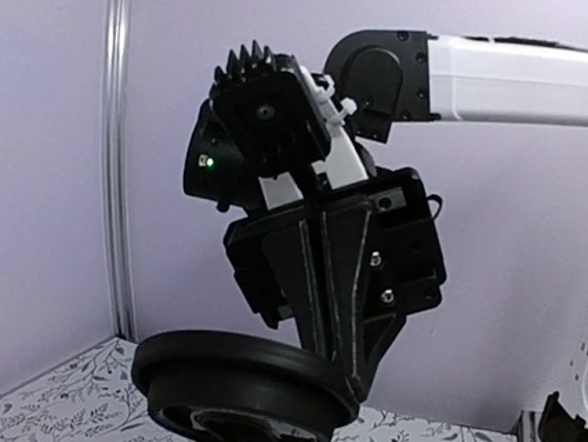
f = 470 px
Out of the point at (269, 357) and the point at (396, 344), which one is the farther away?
the point at (396, 344)
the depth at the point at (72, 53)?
approx. 71 cm
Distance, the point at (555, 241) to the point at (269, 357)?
approx. 55 cm
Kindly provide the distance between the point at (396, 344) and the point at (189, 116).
approx. 49 cm
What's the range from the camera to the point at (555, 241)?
approx. 56 cm
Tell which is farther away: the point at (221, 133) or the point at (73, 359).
the point at (73, 359)
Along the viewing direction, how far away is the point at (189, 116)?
approx. 75 cm
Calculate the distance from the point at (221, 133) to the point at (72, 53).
approx. 59 cm
